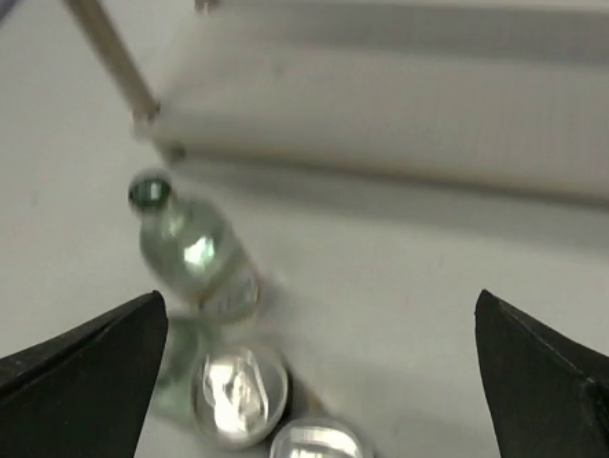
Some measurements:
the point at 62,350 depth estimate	0.104 m
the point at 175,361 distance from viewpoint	0.317 m
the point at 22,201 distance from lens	0.606 m
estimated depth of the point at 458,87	0.484 m
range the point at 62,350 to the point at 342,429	0.196 m
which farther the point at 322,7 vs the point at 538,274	The point at 322,7
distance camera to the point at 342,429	0.271 m
